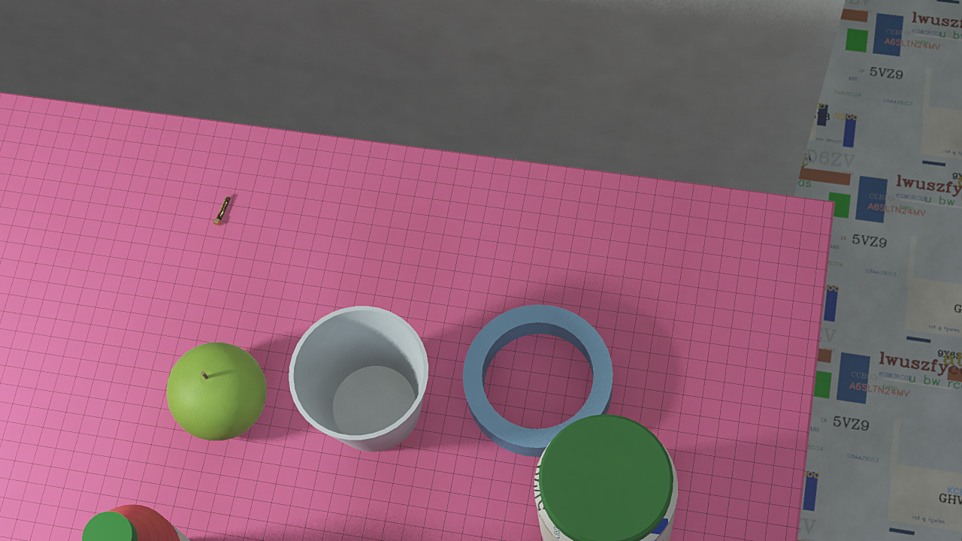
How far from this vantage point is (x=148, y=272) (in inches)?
45.98

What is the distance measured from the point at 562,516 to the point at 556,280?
23.1 cm

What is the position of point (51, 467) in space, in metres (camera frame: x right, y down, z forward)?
(-0.299, 0.137, 1.119)

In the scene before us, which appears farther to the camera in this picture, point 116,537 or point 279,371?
point 279,371

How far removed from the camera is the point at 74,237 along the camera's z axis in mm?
1183

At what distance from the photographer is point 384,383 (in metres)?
1.12

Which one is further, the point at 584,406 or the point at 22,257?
the point at 22,257

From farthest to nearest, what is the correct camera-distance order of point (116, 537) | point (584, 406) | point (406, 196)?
point (406, 196) → point (584, 406) → point (116, 537)

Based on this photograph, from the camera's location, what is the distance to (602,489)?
0.96 meters

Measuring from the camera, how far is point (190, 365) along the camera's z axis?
107.5 centimetres

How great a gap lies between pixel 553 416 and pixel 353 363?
0.470ft

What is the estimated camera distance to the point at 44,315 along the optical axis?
1162mm

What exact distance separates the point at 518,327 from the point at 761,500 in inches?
7.91

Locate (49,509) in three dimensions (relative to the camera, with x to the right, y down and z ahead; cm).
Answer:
(-29.8, 16.5, 110.8)

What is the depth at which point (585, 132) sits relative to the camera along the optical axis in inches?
72.59

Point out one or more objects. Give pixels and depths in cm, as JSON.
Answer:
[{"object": "bolt", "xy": [222, 212], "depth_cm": 117.6}, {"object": "cup", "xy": [361, 377], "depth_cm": 112.2}]

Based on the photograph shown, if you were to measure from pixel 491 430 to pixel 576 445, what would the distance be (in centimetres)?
11.8

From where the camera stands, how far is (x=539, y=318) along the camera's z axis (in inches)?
43.58
